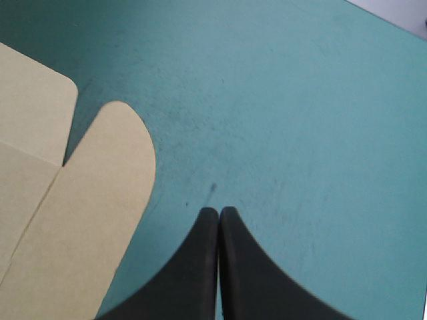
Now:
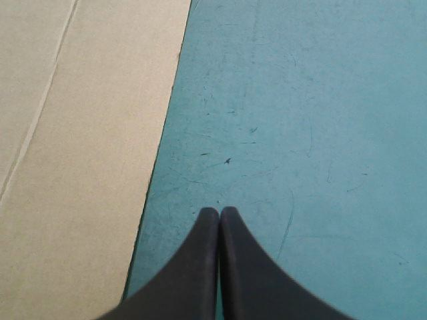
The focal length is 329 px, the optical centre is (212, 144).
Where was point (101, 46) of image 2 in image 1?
[53, 253]
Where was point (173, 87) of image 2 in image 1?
[102, 304]
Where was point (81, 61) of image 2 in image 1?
[33, 265]
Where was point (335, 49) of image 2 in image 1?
hidden
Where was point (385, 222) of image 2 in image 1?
out of view
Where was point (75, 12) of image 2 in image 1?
[39, 212]
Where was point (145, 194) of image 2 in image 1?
out of view
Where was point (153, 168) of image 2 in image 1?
out of view
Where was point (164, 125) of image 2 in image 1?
out of view
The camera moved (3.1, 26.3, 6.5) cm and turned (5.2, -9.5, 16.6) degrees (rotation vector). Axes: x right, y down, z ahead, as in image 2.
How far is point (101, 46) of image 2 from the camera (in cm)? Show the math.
Same point in image 1: (53, 253)
Lens distortion: small
Without the rotation = (53, 253) rotated by (-5.2, 9.5, -16.6) degrees = (151, 313)
Shift in y = 313 - 46 = 267 px
Pixels from centre = 313 - 144 = 169 px
Depth = (focal length · move down - pixels from centre · move ahead) / shift = (329 · 26.3 - 169 · 6.5) / 267 = (8652.7 - 1098.5) / 267 = 7554.2 / 267 = 28.3 cm
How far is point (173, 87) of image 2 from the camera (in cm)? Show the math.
Same point in image 1: (102, 304)
Lens distortion: small
Without the rotation = (102, 304) rotated by (-5.2, 9.5, -16.6) degrees = (210, 355)
Shift in y = 355 - 87 = 268 px
Pixels from centre = 355 - 144 = 211 px
Depth = (focal length · move down - pixels from centre · move ahead) / shift = (329 · 26.3 - 211 · 6.5) / 268 = (8652.7 - 1371.5) / 268 = 7281.2 / 268 = 27.2 cm
